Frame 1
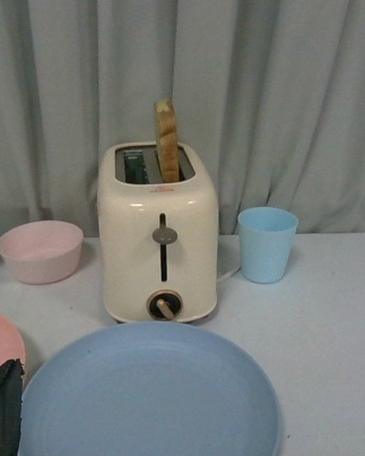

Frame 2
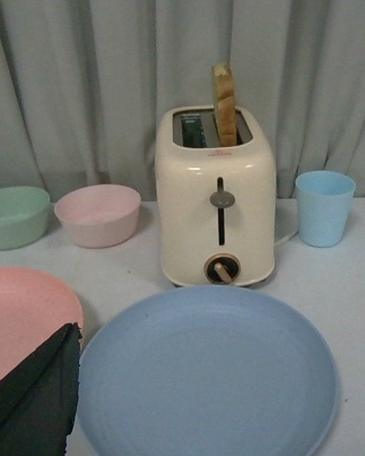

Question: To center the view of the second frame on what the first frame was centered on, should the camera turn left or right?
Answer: Right.

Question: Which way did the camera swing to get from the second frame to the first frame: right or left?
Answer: Right.

